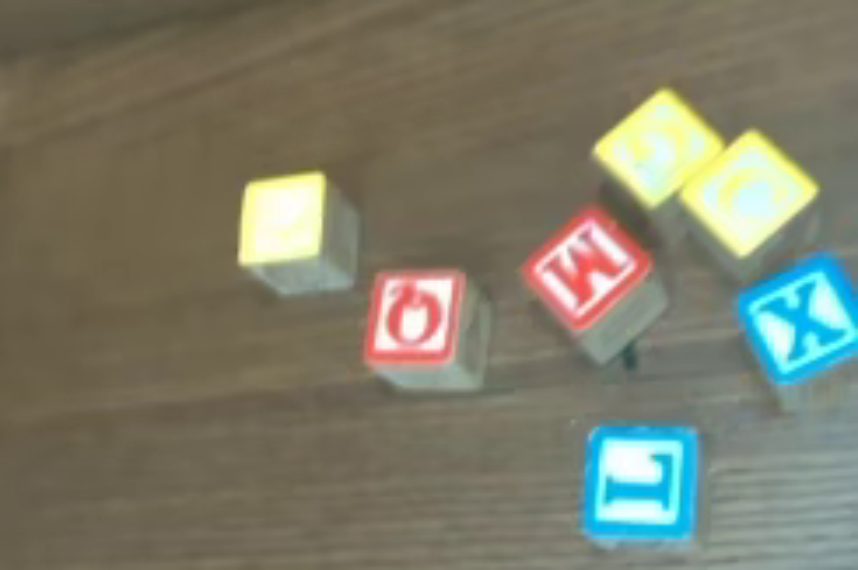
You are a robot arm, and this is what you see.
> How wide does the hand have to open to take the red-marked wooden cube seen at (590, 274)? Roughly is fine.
Just about 4 cm.
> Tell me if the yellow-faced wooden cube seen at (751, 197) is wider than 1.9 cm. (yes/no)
yes
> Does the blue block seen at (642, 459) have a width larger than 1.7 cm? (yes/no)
yes
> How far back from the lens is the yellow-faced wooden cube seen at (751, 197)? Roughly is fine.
I'd estimate 33 cm.
